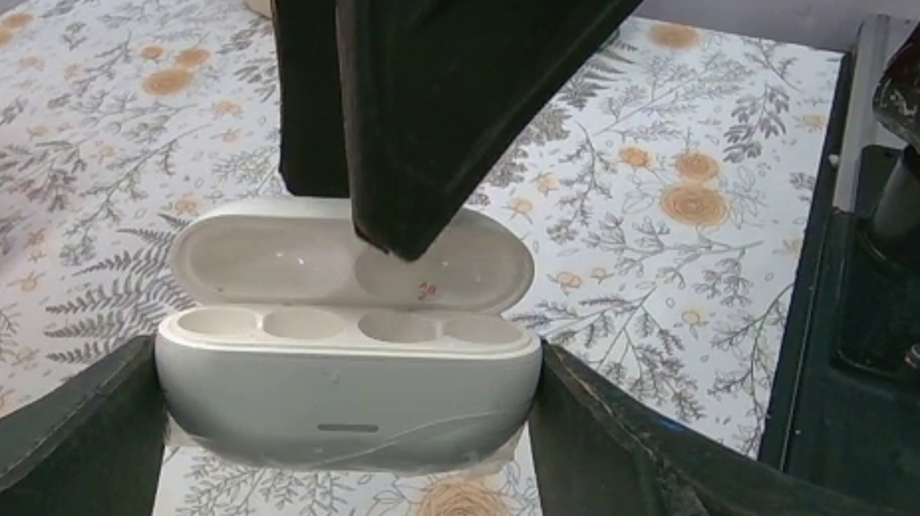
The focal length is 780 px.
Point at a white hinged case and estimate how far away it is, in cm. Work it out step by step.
Location: (322, 352)
Edge pixels: (160, 331), (537, 339)
Size in pixels = sqrt((537 - 160)^2 + (339 - 331)^2) = 377 px
Real size ≈ 6.4 cm
Distance = focal length * real size / size in pixels = 780 * 6.4 / 377 = 13.2 cm
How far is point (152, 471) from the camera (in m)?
0.130
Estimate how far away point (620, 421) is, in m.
0.103
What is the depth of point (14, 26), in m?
0.722
